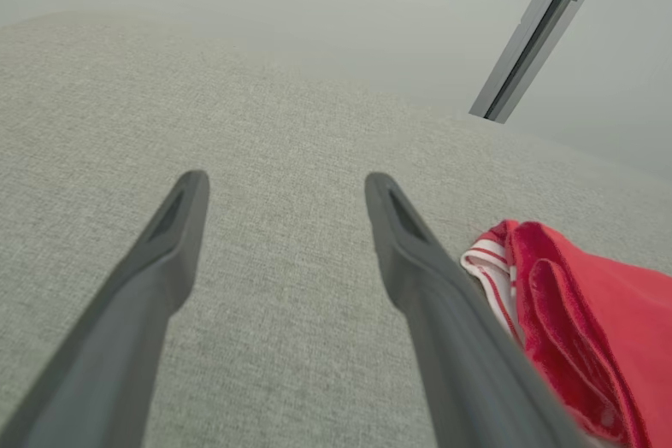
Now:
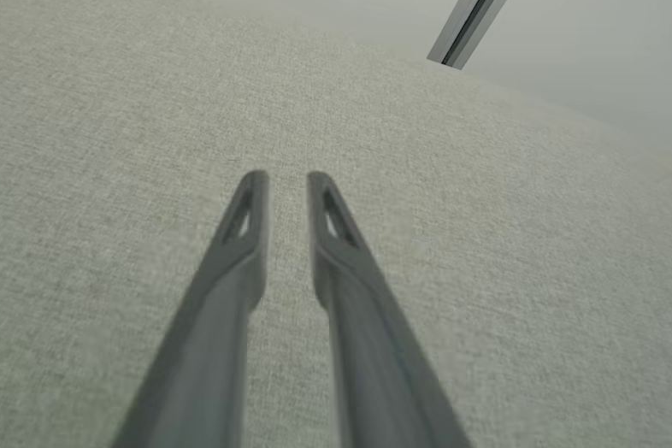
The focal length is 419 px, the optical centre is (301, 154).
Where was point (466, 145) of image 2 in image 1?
[523, 207]
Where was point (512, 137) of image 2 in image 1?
[568, 197]
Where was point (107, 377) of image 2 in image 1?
[220, 431]
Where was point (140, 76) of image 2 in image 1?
[222, 145]
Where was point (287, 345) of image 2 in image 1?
[373, 407]
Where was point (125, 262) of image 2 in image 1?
[226, 322]
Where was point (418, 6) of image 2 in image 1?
[461, 60]
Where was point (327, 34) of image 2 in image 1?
[381, 96]
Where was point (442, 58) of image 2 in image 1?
[486, 109]
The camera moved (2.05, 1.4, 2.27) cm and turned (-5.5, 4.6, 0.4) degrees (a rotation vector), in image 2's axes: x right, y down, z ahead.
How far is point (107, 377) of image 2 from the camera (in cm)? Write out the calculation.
In image 1: (220, 431)
Lens distortion: small
Corrected for the turn = (220, 431) rotated by (5.5, -4.6, -0.4) degrees = (192, 381)
Shift in x = 192 − 107 = 85 px
Pixels from centre = 192 − 301 = -109 px
Depth = (focal length × move right − pixels from centre × move ahead) / shift = (419 × 2.05 − (-109) × 2.27) / 85 = (858.95 − (-247.43)) / 85 = 1106.38 / 85 = 13.0 cm
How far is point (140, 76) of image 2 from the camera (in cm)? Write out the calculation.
In image 1: (222, 145)
Lens distortion: small
Corrected for the turn = (222, 145) rotated by (5.5, -4.6, -0.4) degrees = (186, 105)
Shift in x = 186 − 140 = 46 px
Pixels from centre = 186 − 301 = -115 px
Depth = (focal length × move right − pixels from centre × move ahead) / shift = (419 × 2.05 − (-115) × 2.27) / 46 = (858.95 − (-261.05)) / 46 = 1120 / 46 = 24.3 cm
